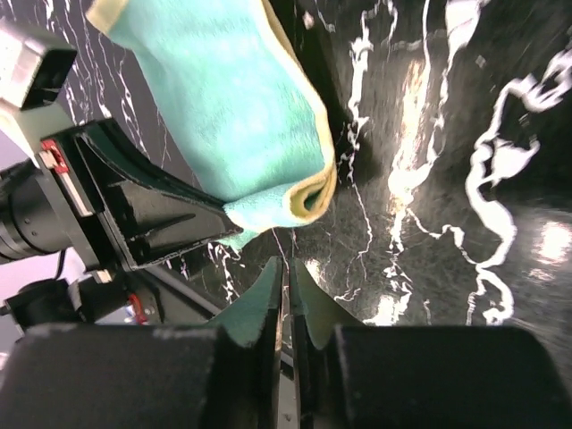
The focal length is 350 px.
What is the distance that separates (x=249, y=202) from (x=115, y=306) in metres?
0.386

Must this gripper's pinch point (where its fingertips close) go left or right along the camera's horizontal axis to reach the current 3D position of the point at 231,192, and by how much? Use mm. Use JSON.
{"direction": "left", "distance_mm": 40}

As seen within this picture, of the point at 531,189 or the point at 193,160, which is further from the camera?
the point at 193,160

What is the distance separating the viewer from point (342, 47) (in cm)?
18.1

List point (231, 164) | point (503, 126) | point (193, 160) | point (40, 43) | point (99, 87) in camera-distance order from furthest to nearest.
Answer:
point (99, 87), point (193, 160), point (231, 164), point (40, 43), point (503, 126)

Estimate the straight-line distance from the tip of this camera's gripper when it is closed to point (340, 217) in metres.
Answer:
0.084

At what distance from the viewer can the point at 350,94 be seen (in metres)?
0.188

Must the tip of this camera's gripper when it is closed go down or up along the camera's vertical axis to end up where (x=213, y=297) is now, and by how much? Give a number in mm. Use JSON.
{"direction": "down", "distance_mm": 66}

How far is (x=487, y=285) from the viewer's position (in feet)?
0.582

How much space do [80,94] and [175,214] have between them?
11.13 inches

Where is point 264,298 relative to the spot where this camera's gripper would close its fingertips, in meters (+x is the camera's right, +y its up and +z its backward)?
(-0.005, -0.003, 0.052)

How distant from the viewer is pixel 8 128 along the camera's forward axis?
19.6cm

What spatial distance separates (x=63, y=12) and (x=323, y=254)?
0.377m

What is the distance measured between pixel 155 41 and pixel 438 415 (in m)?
0.275

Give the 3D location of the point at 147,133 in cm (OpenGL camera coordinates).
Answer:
(-14.0, 8.3, -34.3)

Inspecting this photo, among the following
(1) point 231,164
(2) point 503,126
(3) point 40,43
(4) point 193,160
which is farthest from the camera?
(4) point 193,160

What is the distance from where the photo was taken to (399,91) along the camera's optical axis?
0.171 meters

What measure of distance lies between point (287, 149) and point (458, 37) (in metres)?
0.107

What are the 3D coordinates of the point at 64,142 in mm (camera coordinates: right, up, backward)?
(-130, 44, -200)

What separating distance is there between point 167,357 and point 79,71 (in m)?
0.461

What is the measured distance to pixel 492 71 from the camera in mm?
143

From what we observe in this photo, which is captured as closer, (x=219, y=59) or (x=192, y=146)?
(x=219, y=59)

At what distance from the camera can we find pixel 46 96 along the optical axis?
0.214 metres

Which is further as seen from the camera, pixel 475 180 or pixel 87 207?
pixel 87 207

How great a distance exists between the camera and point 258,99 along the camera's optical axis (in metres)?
0.216

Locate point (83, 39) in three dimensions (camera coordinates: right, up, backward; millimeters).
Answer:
(-214, 186, -360)

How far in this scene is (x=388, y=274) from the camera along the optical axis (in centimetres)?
21.6
